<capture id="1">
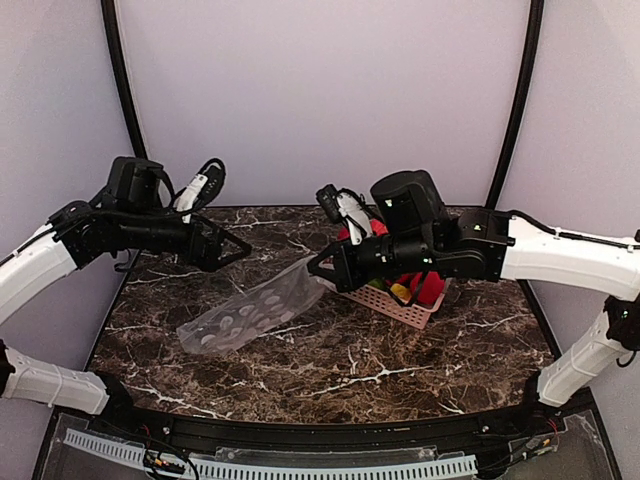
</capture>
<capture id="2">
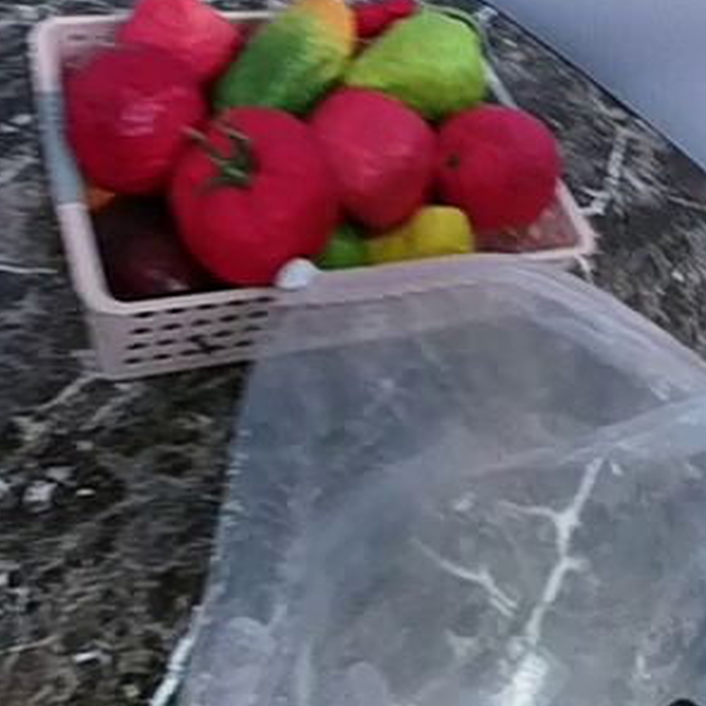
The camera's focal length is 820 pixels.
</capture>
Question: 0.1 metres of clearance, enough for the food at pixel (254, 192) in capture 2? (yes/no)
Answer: Yes.

